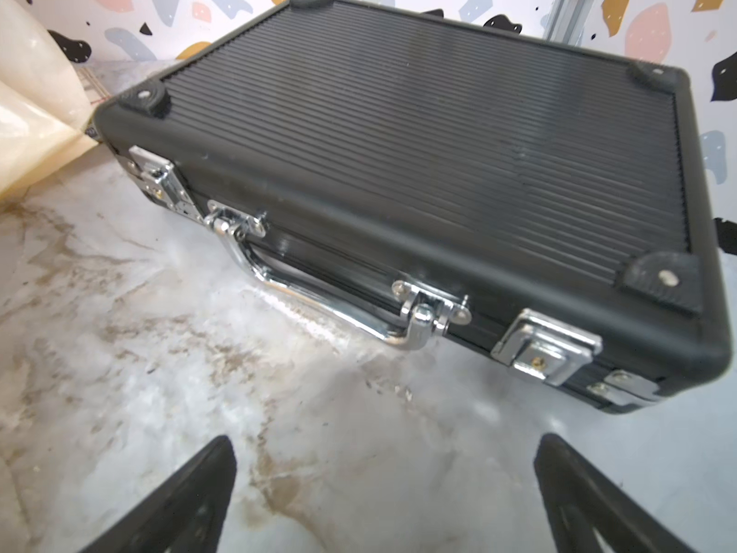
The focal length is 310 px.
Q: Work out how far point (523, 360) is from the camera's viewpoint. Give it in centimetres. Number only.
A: 12.0
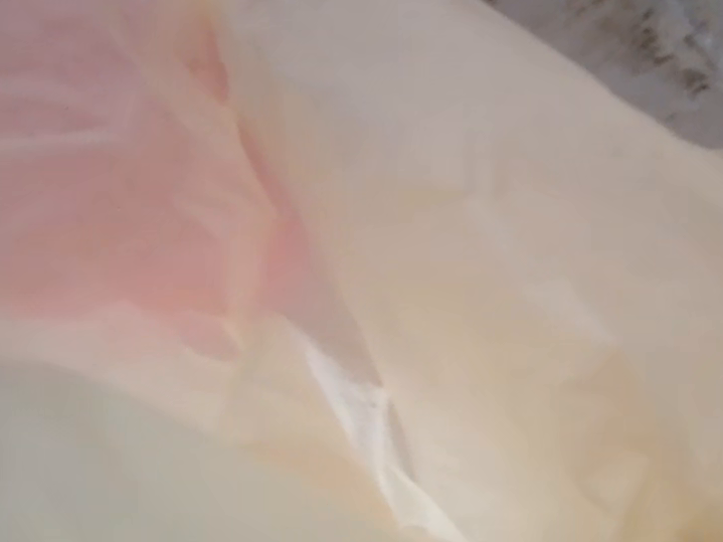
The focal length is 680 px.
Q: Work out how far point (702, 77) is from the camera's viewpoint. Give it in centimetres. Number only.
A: 12.1
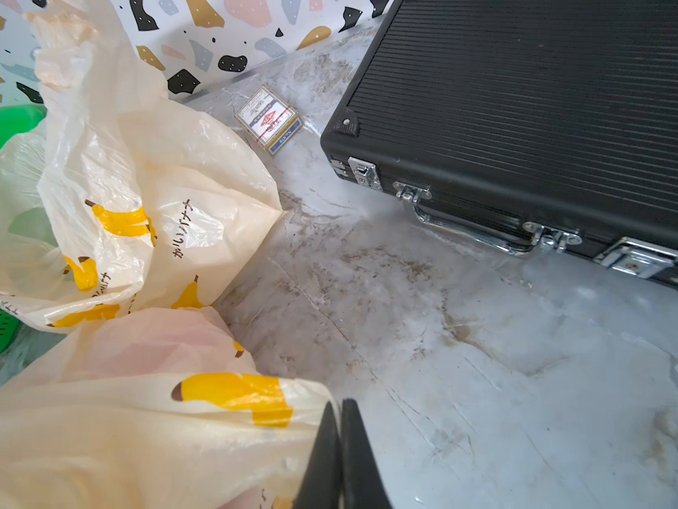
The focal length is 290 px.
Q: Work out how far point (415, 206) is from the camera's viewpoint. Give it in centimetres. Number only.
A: 25.3
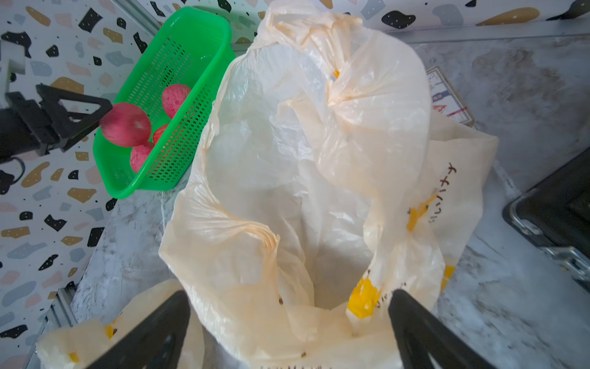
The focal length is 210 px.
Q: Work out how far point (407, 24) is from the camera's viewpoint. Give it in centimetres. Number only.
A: 33.1
